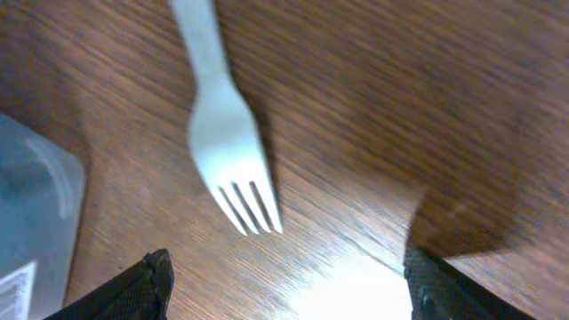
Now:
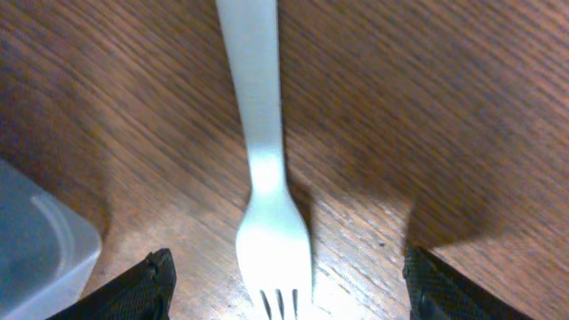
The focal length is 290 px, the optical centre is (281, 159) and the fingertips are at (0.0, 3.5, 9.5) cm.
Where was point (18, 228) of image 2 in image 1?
[20, 177]
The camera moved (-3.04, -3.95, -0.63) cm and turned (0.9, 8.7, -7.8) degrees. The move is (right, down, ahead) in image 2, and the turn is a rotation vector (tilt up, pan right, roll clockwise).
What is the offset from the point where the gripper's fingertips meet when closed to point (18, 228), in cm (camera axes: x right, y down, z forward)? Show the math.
In image 1: (20, 177)
Lens distortion: small
With the camera's turn undone = (20, 177) rotated by (-0.9, -8.7, 7.8) degrees = (-73, 140)
Shift in x = -73 − 18 = -91 px
Pixels from centre = -73 − 281 = -354 px
Depth = (focal length × move right − pixels from centre × move ahead) ÷ shift = (290 × (-3.04) − (-354) × (-0.63)) ÷ (-91) = (-881.6 − 223.02) ÷ (-91) = -1104.62 ÷ (-91) = 12.1 cm
Right of the camera ≈ -11.2 cm
Down from the camera ≈ 3.0 cm
From the fingertips = (right, down, depth) − fingertips = (-11.2, 3.0, 12.1) − (0.0, 3.5, 9.5) = (-11.2, -0.5, 2.6) cm
Would the fingertips close on that exact spot? no
